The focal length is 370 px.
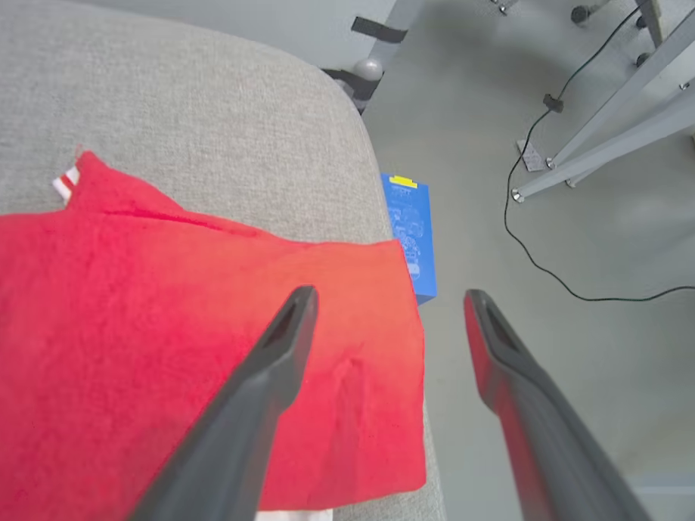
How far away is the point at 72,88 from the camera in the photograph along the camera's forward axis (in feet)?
0.747

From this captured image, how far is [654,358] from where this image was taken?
94.4cm

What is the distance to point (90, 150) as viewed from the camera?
21.4cm

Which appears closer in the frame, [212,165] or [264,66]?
[212,165]

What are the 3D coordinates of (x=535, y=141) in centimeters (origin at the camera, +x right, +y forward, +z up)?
(58.8, 111.8, 37.4)

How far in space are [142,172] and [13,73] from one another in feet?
0.301

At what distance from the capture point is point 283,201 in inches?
10.23

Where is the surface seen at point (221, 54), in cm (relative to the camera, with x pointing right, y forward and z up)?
(-9.8, 29.4, 16.0)

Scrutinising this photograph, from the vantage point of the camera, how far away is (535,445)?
63 millimetres

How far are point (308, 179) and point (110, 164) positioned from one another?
0.122 m

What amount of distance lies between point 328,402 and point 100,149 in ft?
0.634

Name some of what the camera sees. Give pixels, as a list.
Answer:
- black cable (564, 285)
- blue box (414, 234)
- garment (119, 348)

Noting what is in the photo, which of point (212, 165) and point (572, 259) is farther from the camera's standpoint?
point (572, 259)

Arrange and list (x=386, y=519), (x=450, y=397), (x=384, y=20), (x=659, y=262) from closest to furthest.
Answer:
1. (x=386, y=519)
2. (x=384, y=20)
3. (x=450, y=397)
4. (x=659, y=262)

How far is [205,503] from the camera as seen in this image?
55 mm

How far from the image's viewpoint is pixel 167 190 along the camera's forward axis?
22.4 centimetres

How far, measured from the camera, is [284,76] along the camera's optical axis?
1.038 ft

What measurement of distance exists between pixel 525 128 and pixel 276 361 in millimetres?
1279
